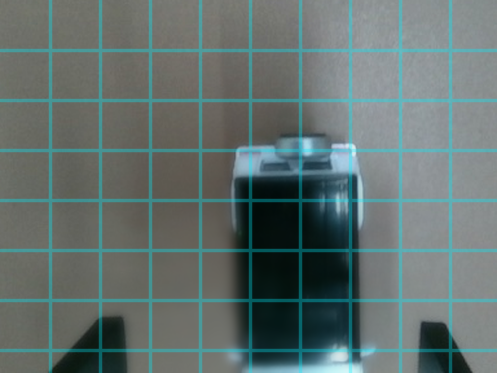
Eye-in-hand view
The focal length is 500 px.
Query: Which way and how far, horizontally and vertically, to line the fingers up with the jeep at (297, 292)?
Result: right by 0.6 cm, up by 0.7 cm
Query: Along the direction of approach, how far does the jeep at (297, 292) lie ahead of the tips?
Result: 1.7 cm
